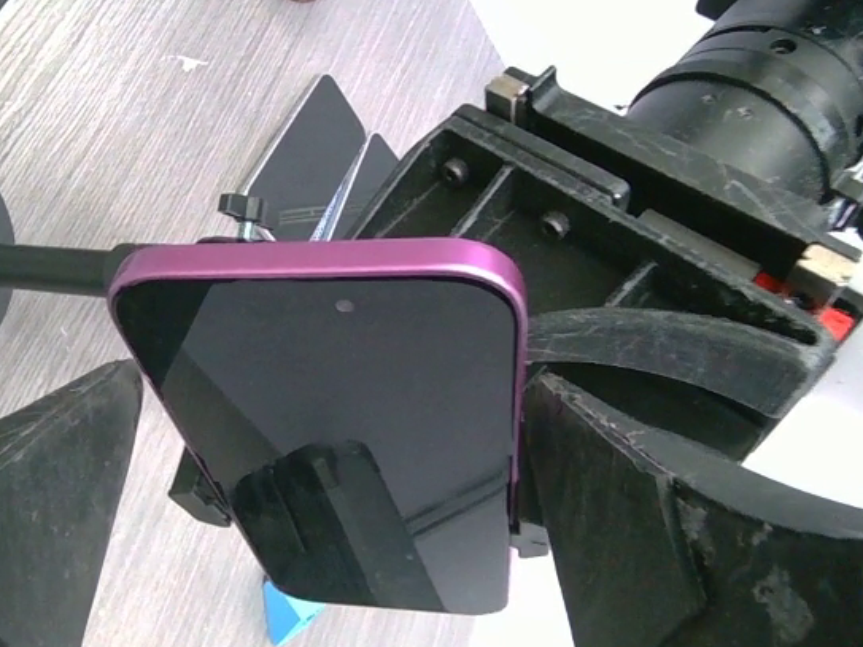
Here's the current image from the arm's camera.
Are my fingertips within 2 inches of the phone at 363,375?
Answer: Yep.
